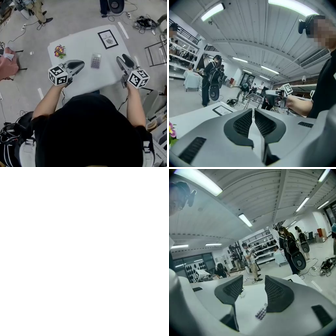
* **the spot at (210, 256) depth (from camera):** 4.0 m
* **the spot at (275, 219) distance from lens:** 3.3 m
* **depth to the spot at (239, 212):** 1.8 m
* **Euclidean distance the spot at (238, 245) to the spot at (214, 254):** 2.6 m
